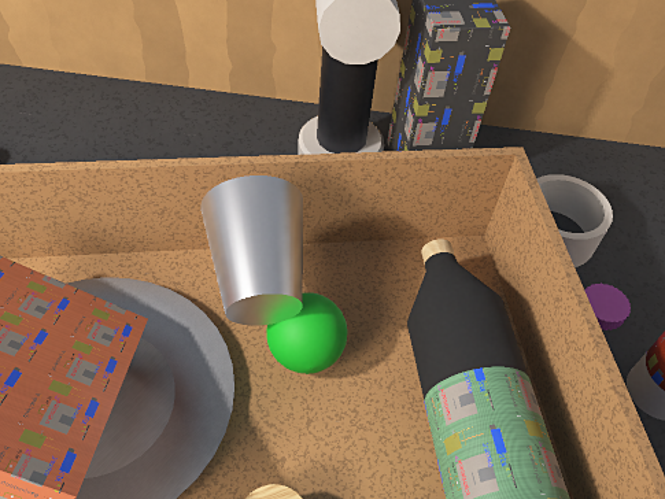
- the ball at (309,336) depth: 21.6 inches.
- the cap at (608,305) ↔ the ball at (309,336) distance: 12.3 inches.
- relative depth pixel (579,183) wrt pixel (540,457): 9.6 inches.
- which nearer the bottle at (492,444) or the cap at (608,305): The bottle.
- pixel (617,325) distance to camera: 25.7 inches.
